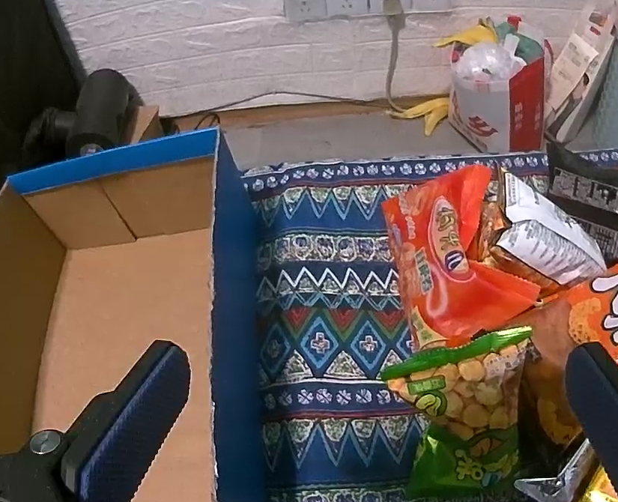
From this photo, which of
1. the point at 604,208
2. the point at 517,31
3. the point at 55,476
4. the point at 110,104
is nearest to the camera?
the point at 55,476

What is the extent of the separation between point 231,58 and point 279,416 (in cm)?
83.2

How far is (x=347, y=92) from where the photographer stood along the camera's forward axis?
3.285 feet

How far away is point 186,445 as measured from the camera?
0.32m

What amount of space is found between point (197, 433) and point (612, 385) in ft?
1.02

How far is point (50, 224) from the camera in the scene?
40.8 centimetres

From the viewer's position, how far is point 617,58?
70.0 cm

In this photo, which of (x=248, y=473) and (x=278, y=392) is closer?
(x=248, y=473)

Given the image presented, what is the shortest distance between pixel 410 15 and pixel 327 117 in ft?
1.03

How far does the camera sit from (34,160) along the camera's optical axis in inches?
31.81

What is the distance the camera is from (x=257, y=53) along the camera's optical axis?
0.92 meters

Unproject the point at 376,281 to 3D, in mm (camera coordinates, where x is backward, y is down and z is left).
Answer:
(-369, 25, -54)

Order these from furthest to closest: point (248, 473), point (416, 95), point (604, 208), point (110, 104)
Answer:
point (416, 95), point (110, 104), point (604, 208), point (248, 473)

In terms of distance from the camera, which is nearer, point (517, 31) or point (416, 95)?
point (517, 31)

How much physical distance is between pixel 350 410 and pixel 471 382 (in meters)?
0.11

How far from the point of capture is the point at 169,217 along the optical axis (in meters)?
0.41

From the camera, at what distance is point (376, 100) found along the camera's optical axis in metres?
1.02

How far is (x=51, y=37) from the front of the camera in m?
0.79

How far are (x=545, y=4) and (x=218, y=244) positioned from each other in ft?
2.90

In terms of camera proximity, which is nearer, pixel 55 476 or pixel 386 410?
pixel 55 476

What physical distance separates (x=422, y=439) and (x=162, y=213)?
28.7 cm

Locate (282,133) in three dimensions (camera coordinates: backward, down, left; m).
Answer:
(-1.029, -0.266, 0.065)

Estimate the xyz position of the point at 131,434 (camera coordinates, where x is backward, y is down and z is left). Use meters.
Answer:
(-0.085, 0.038, 0.037)
